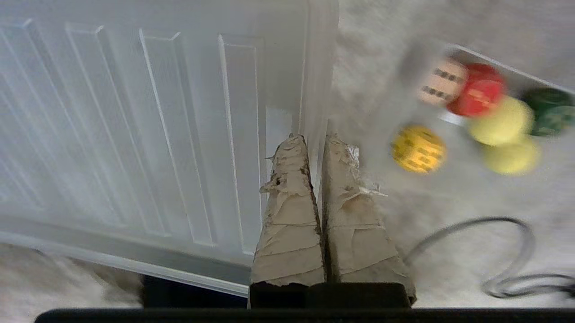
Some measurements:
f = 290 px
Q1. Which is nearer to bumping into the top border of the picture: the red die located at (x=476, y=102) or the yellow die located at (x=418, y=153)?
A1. the red die

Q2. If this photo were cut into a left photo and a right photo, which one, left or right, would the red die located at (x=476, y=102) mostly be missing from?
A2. left

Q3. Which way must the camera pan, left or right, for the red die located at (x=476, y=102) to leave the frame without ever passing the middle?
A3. left

